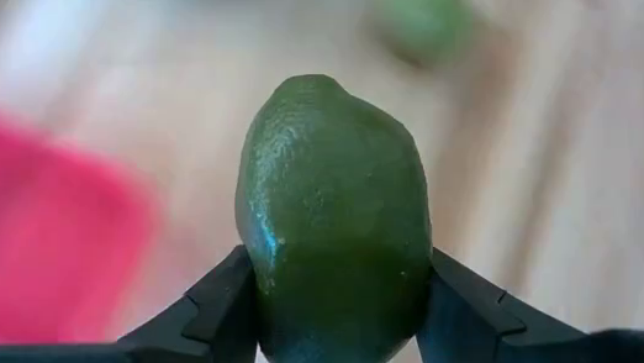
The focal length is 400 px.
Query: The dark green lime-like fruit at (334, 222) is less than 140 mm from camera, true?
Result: Yes.
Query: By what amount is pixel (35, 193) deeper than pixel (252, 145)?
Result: 138 mm.
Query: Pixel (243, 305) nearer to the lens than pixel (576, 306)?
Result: Yes.
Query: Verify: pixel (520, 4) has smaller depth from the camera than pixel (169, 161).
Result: No.
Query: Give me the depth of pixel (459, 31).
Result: 250 mm.
